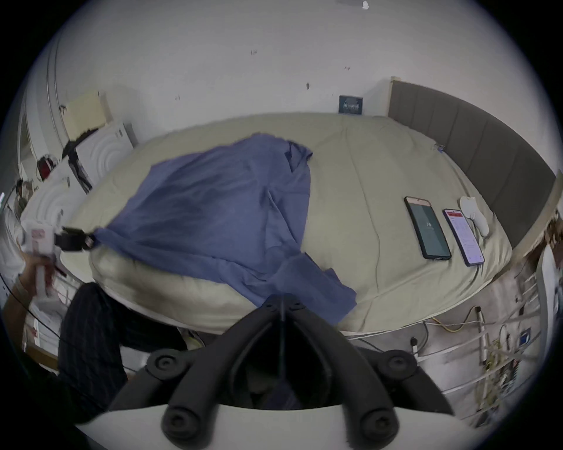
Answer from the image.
Query: How far back from the lens is the spot at pixel (x=204, y=167)?
Result: 43 cm.
Query: From the camera, how far is the spot at pixel (x=427, y=200)?
Result: 31 cm.
Query: Now find how far the spot at pixel (x=427, y=200) is from the spot at pixel (x=360, y=175).
Result: 19 cm.
Query: Out of the spot at pixel (x=269, y=229) and the spot at pixel (x=306, y=165), which is closer in?
Result: The spot at pixel (x=269, y=229).
Query: So how far is the spot at pixel (x=306, y=165) from the spot at pixel (x=345, y=230)?
Result: 21 cm.
Query: how far away is the spot at pixel (x=252, y=97) from the camera in this shot
Result: 93 cm.
Query: Give me the depth of the spot at pixel (x=345, y=230).
Result: 28 cm.
Query: the depth at the spot at pixel (x=360, y=175)?
Result: 38 cm.
